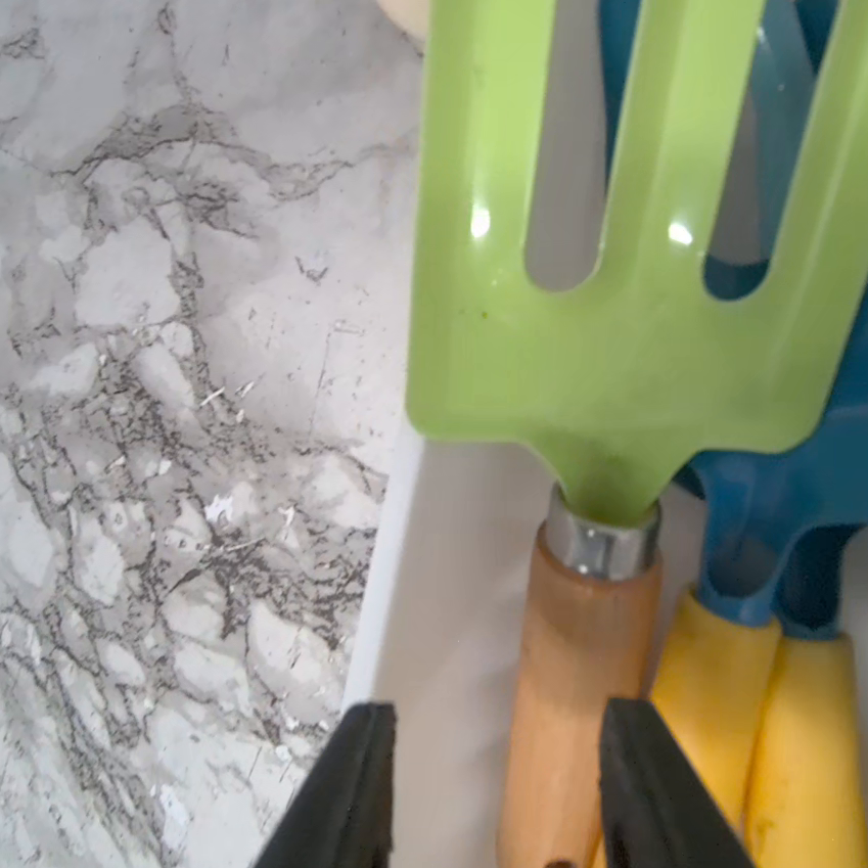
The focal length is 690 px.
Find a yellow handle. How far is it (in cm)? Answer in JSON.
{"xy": [805, 785], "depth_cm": 11.0}
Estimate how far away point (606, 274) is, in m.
0.10
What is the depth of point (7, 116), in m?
0.31
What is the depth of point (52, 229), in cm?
28.0
